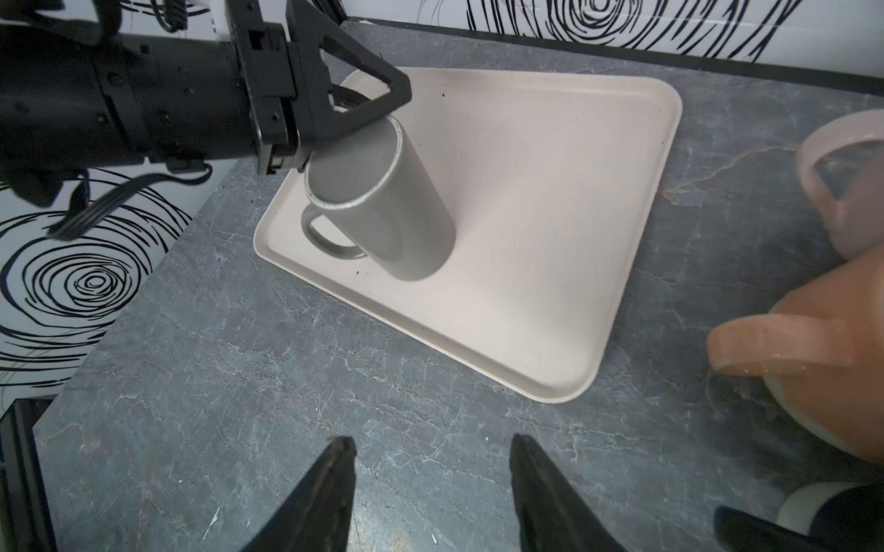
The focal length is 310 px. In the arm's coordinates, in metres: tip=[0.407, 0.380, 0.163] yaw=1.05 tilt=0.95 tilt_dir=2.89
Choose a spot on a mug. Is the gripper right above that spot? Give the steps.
Mug: at (383, 201)
Where the gripper would land: (500, 436)
Offset right in the picture: about -0.045 m
Offset up in the picture: about 0.127 m
Picture right, in the arm's axes = (cos(yaw), sin(yaw)) = (cos(1.05), sin(1.05)) = (0.498, 0.867)
Picture up, in the arm's axes = (-sin(yaw), cos(yaw)) = (-0.867, 0.498)
Move = offset right * picture right + offset up * picture up = -0.045 * (0.498, 0.867) + 0.127 * (-0.867, 0.498) = (-0.133, 0.024) m
Target = tip + move = (0.407, 0.380) + (-0.133, 0.024) = (0.274, 0.404) m
Length of the move = sqrt((-0.133)^2 + 0.024^2) = 0.135 m
Lined up (within 0.02 m)? 0.135 >= 0.02, so no
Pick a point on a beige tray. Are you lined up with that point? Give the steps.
Beige tray: at (551, 192)
Where the gripper would land: (500, 436)
Offset right in the picture: about 0.063 m
Offset up in the picture: about 0.180 m
Picture right, in the arm's axes = (cos(yaw), sin(yaw)) = (cos(1.05), sin(1.05)) = (0.498, 0.867)
Picture up, in the arm's axes = (-sin(yaw), cos(yaw)) = (-0.867, 0.498)
Move = offset right * picture right + offset up * picture up = 0.063 * (0.498, 0.867) + 0.180 * (-0.867, 0.498) = (-0.125, 0.144) m
Target = tip + move = (0.407, 0.380) + (-0.125, 0.144) = (0.282, 0.524) m
Length of the move = sqrt((-0.125)^2 + 0.144^2) = 0.191 m
Lined up (within 0.02 m)? 0.191 >= 0.02, so no
